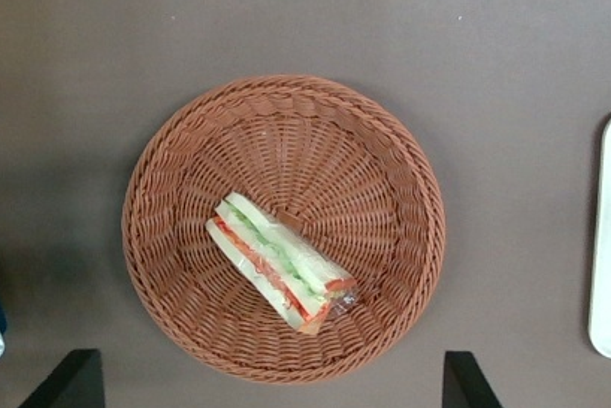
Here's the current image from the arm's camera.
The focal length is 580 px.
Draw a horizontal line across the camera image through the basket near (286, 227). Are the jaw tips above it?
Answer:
No
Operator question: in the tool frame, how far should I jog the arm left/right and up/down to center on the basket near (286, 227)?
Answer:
Left: 1.7 centimetres; down: 5.7 centimetres
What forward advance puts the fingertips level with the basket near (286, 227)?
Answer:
Around 35.9 centimetres
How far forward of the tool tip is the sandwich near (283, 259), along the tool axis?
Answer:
Around 32.1 centimetres
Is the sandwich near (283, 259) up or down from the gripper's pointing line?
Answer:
Down
